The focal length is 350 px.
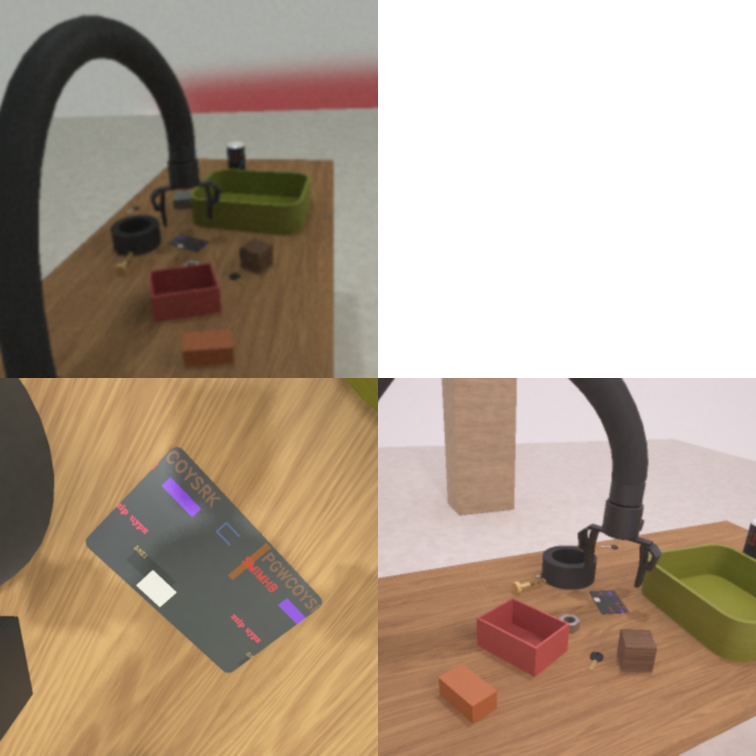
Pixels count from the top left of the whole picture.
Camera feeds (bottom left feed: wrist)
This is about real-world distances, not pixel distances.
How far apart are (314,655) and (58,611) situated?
11.3cm

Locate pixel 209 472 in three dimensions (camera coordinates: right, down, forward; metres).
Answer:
(0.007, -0.034, 0.129)

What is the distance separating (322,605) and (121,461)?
0.320ft

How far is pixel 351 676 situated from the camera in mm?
155

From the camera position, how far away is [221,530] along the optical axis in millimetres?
135

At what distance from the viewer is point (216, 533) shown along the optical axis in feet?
0.446

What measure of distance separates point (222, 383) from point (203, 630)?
95mm

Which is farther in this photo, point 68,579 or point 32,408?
point 68,579

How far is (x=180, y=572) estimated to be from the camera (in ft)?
0.470

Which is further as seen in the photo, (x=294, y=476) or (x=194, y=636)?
(x=194, y=636)

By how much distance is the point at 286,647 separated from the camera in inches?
6.00

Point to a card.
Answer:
(202, 563)

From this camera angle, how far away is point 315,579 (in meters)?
0.140

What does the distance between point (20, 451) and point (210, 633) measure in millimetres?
98

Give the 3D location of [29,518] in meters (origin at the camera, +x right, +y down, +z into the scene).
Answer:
(-0.055, -0.017, 0.122)

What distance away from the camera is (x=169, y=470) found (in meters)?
0.129

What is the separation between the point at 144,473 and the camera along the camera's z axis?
13.1cm
